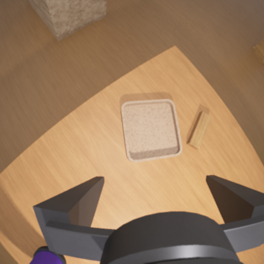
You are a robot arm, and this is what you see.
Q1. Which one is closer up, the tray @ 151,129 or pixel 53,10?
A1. the tray @ 151,129

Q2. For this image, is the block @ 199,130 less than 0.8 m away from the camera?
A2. yes

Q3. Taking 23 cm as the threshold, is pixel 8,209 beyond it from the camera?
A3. yes

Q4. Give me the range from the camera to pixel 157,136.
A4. 42.3 cm

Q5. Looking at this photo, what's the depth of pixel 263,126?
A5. 124.7 cm

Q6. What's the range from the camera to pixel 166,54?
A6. 47.5 cm

